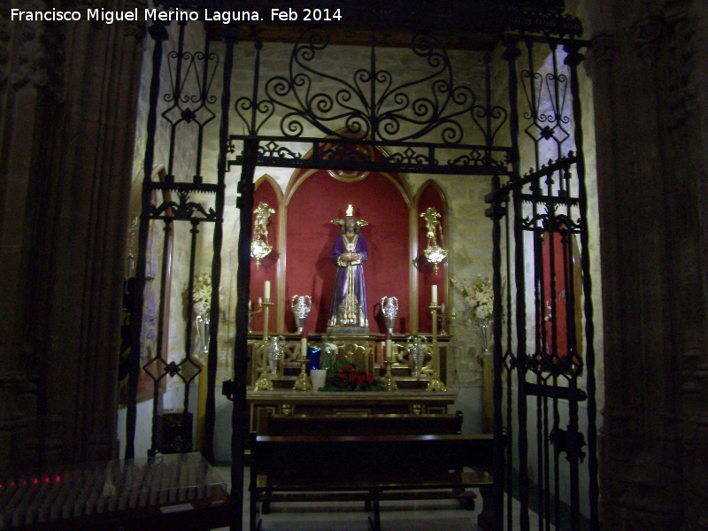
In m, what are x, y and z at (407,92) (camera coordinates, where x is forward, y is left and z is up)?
(9.16, -0.92, 2.97)

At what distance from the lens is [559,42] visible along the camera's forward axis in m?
3.16

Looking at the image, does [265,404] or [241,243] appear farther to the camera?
[265,404]

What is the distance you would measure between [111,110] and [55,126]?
0.32 metres

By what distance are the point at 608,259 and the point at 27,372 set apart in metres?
3.10

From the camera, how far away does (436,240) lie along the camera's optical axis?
8.70 m

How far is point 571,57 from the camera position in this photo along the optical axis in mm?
3078

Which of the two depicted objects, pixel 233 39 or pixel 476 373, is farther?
pixel 476 373

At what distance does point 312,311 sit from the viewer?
28.3 feet

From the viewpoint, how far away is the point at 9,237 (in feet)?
7.84

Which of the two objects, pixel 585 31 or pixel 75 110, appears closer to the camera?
pixel 75 110

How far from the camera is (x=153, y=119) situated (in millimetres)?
3119

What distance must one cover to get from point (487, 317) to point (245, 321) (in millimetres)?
5763

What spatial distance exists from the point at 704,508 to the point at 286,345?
6236mm

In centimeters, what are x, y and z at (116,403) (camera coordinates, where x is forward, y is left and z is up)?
(287, 128, -74)

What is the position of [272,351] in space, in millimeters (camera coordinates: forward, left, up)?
(7492, 1149, -1212)

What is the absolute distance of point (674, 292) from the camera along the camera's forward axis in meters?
2.78

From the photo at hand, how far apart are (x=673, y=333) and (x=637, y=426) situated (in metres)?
0.53

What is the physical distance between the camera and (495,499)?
336 cm

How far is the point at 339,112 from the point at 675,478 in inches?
293

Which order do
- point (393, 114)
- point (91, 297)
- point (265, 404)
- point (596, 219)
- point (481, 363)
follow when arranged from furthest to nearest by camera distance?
point (481, 363) → point (265, 404) → point (596, 219) → point (393, 114) → point (91, 297)

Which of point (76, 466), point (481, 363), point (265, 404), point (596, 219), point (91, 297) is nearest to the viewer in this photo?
point (76, 466)

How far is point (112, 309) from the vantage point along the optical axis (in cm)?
283
